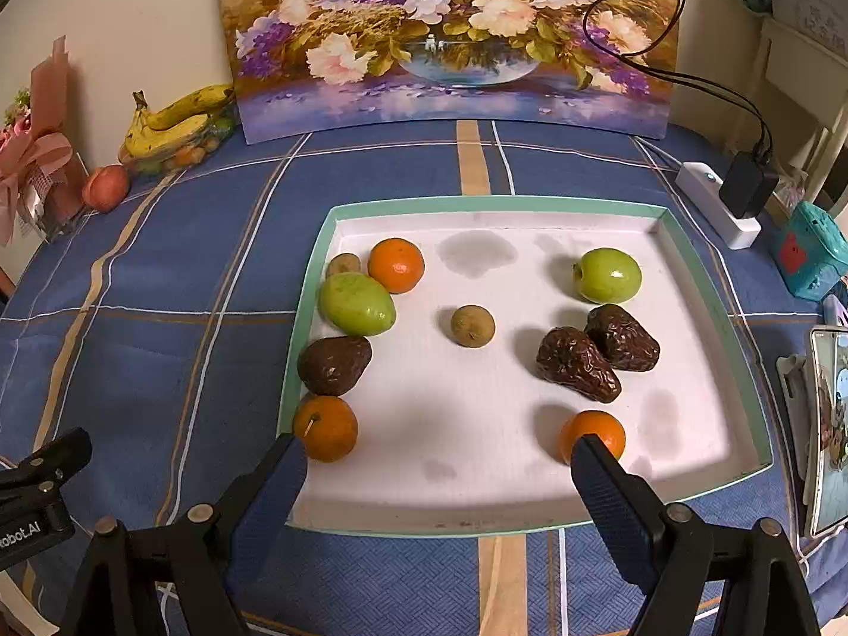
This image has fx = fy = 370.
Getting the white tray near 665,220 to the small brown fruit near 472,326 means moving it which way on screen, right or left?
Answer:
Left
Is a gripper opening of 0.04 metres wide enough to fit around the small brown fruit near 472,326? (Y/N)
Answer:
Y
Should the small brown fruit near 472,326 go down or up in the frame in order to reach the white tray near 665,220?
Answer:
Up
